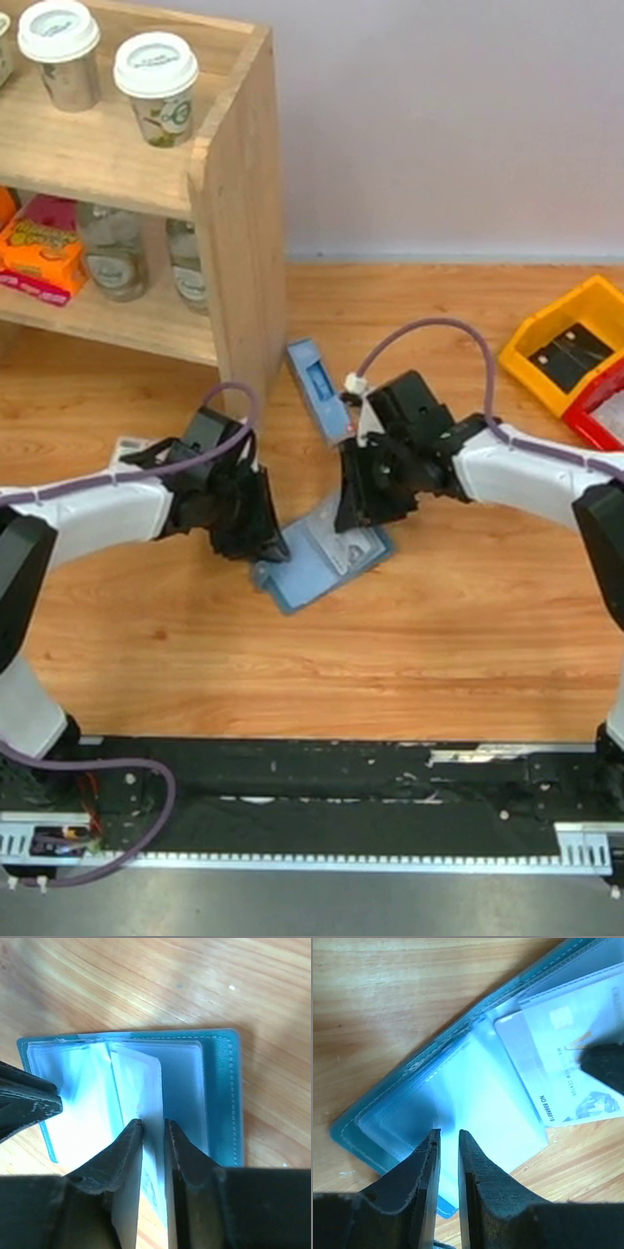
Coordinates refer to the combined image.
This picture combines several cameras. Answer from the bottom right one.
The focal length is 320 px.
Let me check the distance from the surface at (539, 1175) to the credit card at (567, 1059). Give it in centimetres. 11.5 centimetres
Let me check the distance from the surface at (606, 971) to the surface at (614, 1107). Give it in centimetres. 7.5 centimetres
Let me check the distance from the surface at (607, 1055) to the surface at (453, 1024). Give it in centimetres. 6.7 centimetres
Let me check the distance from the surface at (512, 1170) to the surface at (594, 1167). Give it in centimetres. 12.2 centimetres
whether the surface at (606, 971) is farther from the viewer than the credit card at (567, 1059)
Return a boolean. false
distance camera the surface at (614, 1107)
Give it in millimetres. 170 millimetres
